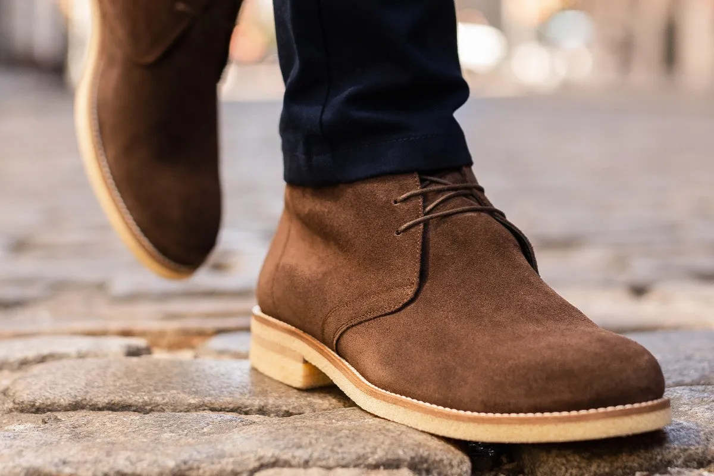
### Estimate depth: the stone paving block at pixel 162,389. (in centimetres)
89 centimetres

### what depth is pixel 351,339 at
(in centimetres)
84 centimetres

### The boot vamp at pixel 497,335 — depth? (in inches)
31 inches

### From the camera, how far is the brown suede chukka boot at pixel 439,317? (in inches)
32 inches

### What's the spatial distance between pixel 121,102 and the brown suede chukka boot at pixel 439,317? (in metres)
0.42 metres

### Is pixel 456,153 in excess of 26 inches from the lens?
Yes

